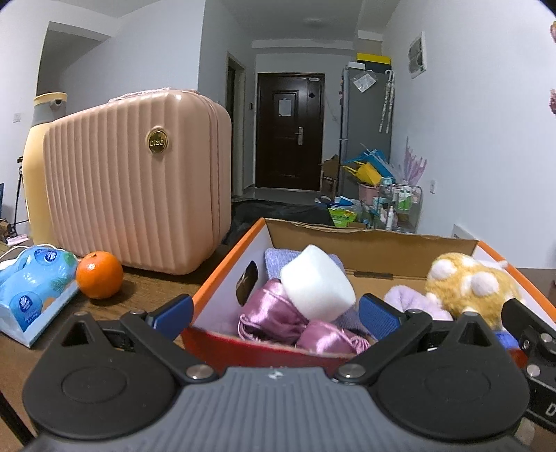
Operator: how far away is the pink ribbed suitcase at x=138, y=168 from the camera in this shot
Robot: The pink ribbed suitcase at x=138, y=168 sits about 26.4 cm away.
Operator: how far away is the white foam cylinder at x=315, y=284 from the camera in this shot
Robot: The white foam cylinder at x=315, y=284 sits about 18.3 cm away.
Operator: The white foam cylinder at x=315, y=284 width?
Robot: It measures about 5.5 cm.
